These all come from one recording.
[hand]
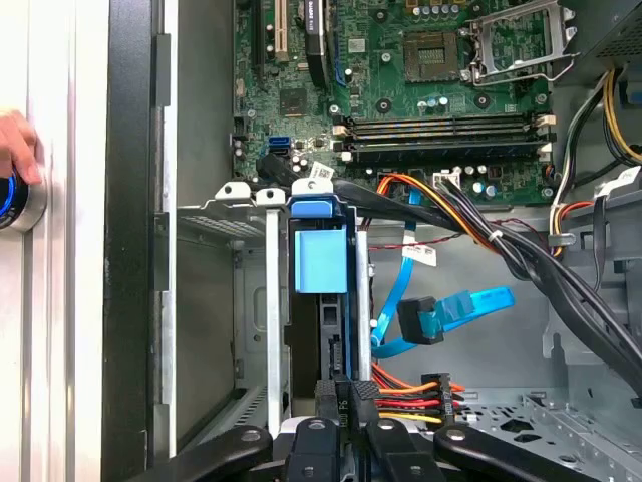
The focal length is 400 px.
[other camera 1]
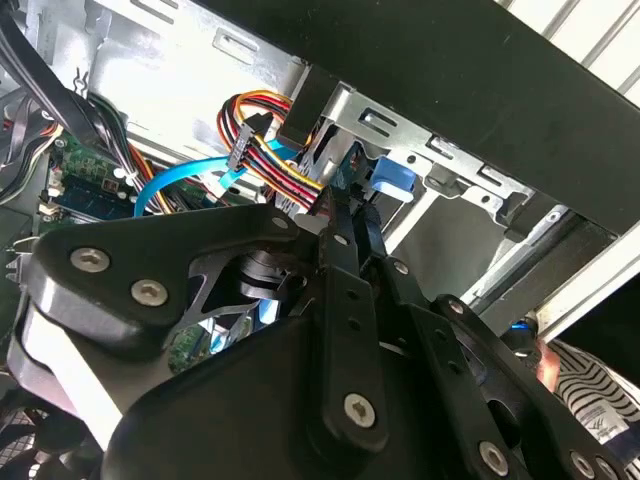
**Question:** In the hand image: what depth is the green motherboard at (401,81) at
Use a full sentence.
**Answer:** In camera coordinates, the green motherboard at (401,81) has a depth of 0.310m.

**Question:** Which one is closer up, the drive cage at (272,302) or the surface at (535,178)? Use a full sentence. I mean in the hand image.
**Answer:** Of the drive cage at (272,302) and the surface at (535,178), the camera is closer to the drive cage at (272,302).

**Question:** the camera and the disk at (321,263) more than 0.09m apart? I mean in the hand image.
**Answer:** yes

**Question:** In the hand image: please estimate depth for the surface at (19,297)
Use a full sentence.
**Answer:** The range from the camera to the surface at (19,297) is 0.346m.

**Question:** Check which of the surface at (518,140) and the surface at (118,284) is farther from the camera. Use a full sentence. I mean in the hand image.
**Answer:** Looking at the surface at (518,140) and the surface at (118,284), the one further back is the surface at (518,140).

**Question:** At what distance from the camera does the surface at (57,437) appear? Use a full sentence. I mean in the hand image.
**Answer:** Measured from the camera, the surface at (57,437) is 0.334m away.

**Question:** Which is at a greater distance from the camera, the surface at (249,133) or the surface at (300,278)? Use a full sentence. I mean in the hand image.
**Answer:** Of the surface at (249,133) and the surface at (300,278), the one farther from the camera is the surface at (249,133).

